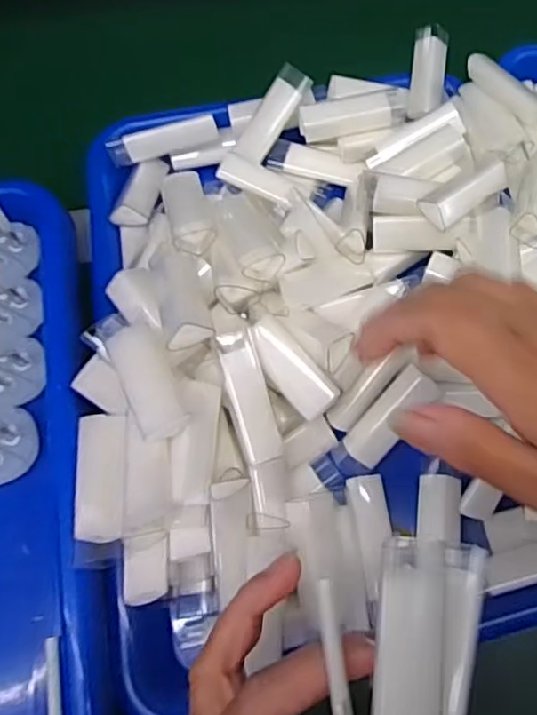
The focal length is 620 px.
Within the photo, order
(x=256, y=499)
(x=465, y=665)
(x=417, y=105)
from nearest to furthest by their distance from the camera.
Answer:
(x=465, y=665), (x=256, y=499), (x=417, y=105)

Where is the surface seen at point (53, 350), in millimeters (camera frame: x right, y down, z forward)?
(-100, -7, 340)

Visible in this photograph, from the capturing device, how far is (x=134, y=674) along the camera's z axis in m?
0.303

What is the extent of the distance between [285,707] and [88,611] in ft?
0.406

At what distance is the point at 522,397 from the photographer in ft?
0.638

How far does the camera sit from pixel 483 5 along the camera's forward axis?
25.91 inches

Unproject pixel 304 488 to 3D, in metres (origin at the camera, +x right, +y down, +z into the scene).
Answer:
(0.022, 0.062, 0.323)

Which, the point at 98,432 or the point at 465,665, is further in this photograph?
the point at 98,432

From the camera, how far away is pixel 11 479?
34.2 centimetres

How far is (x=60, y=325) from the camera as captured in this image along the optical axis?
0.344 m

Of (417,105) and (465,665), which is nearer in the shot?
(465,665)

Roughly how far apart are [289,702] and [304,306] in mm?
180

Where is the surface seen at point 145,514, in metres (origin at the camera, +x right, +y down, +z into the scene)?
(-0.046, 0.062, 0.290)

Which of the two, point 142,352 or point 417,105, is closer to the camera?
point 142,352

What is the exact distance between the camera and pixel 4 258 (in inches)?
14.79

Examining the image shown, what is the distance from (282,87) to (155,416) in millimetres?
208

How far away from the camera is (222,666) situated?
0.230 m

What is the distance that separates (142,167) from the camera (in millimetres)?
398

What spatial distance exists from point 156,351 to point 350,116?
0.591 ft

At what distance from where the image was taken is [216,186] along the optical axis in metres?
0.373

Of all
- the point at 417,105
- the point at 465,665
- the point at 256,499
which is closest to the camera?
the point at 465,665

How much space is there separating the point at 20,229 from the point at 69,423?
12.1cm

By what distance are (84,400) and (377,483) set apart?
0.148 m
